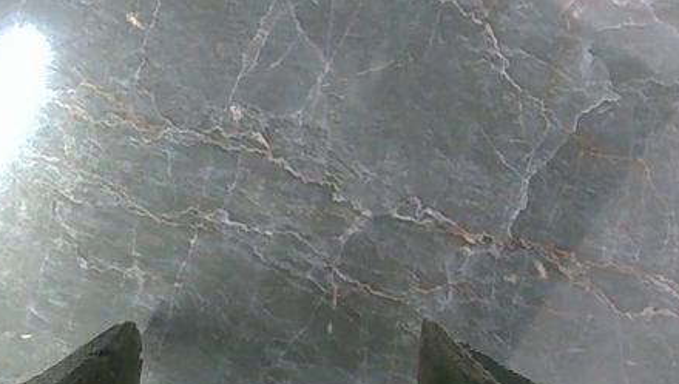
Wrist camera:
The spot at pixel <321, 192> has a depth from the camera of 6.1 inches.
From where the picture was taken, the spot at pixel <471, 87> is about 6.1 inches away.
From where the picture was taken, the spot at pixel <20, 37> is about 5.9 inches away.
The distance between the lens and the spot at pixel <210, 104> is 6.0 inches.
In this image, the depth of the spot at pixel <303, 82> is roughly 6.0 inches.
The 3D distance between the spot at pixel <20, 37> and the spot at pixel <210, 104> comes to 1.8 inches.
The estimated depth of the spot at pixel <522, 16> from the camera is 6.1 inches.
